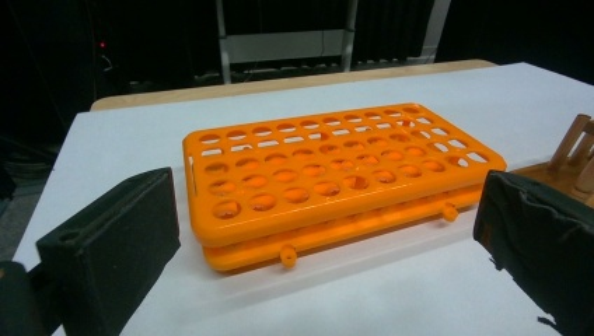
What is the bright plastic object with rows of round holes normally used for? Holding test tubes upright
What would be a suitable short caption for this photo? Robot gripper facing a rack on a table
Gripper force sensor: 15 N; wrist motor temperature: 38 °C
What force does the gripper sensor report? 15 N
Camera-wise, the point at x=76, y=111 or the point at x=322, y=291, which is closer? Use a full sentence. In this photo, of the point at x=76, y=111 and the point at x=322, y=291, the one closer to the camera is the point at x=322, y=291.
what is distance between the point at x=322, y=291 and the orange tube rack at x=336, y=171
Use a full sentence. Between the point at x=322, y=291 and the orange tube rack at x=336, y=171, the distance is 84 mm.
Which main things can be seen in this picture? Orange rack, white table, black gripper fingers, brown wooden item
